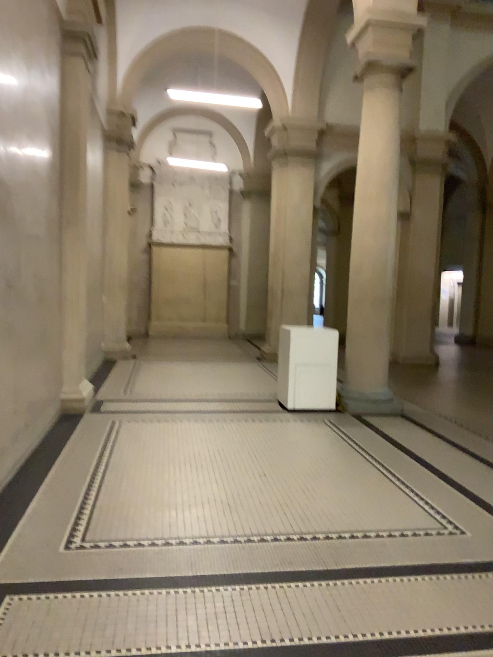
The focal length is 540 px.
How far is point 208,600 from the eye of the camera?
2570 millimetres

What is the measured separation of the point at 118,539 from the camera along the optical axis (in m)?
3.14

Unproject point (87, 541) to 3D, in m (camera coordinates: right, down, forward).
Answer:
(-0.91, 1.23, 3.10)

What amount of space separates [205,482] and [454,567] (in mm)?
1824

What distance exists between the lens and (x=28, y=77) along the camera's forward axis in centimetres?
399

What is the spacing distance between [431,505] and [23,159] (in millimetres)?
3891

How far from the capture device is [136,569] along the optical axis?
2.81 metres

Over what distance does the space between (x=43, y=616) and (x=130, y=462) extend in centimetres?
204

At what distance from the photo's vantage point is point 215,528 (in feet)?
10.9

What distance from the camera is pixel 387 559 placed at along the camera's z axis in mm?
3006

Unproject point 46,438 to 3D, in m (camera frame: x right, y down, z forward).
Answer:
(-1.83, 1.02, 4.96)

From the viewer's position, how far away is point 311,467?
14.7 feet

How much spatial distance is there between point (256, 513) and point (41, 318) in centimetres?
263

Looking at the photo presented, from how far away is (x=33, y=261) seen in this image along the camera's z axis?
453 cm

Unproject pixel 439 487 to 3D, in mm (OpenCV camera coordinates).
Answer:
(1444, 1214, 4105)

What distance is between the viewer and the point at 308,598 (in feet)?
8.57

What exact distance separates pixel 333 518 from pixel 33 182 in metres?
3.37
